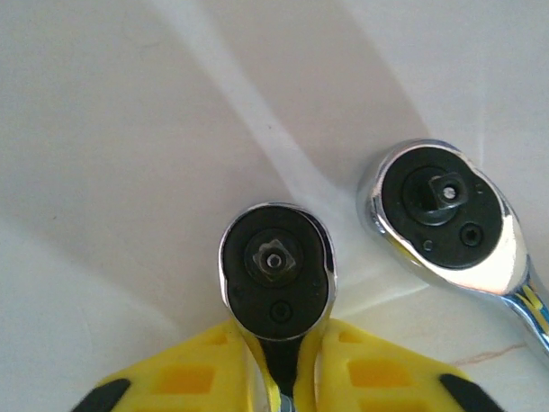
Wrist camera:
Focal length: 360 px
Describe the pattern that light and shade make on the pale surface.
Soft diagonal bands of brighter light run between broad grey shadows.

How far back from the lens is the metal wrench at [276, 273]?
around 7.3 centimetres

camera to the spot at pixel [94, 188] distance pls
around 9.1 centimetres

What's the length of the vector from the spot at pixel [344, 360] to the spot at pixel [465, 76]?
around 7.4 centimetres

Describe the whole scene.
Two shiny ratchet wrenches with black faces on their heads are seen against a pale surface. One is between the yellow gripper fingers at the bottom, and the other lies at the right. Soft shadows and bands of light fall across the surface.

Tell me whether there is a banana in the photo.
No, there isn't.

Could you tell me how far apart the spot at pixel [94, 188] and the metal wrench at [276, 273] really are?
around 5.4 centimetres

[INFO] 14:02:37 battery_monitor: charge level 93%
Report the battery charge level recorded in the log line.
The battery charge level is 93%.

